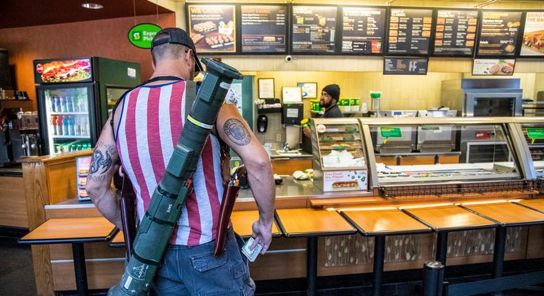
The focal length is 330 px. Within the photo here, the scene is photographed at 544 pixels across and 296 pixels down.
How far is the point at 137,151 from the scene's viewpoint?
1.28m

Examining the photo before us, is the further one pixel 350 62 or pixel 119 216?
pixel 350 62

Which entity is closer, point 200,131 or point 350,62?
point 200,131

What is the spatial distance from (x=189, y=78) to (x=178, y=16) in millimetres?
3364

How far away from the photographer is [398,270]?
3.15 meters

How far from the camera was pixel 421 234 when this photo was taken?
3.12 meters

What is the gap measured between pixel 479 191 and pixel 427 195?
0.54 metres

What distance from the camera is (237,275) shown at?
4.51 feet

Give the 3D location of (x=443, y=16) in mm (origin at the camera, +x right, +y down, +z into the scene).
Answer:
(2361, -1812, 4586)

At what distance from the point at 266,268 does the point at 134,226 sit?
1750mm

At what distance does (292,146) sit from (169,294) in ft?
14.2

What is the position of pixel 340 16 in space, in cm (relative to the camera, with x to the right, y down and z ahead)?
(91, -176, 444)

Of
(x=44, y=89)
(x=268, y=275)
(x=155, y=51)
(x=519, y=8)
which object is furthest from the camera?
(x=519, y=8)

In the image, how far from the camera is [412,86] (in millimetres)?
6117

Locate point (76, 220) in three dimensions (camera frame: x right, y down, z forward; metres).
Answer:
(-1.55, 0.58, 2.65)

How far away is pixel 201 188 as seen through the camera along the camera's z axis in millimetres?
1296

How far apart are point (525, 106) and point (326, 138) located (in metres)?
4.69

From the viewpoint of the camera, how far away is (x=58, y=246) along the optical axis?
283cm

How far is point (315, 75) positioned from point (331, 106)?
143cm

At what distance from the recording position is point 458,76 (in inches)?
237

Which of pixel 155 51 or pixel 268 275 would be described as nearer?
pixel 155 51

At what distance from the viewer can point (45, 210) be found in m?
2.72

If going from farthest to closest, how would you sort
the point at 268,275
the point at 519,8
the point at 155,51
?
the point at 519,8 → the point at 268,275 → the point at 155,51
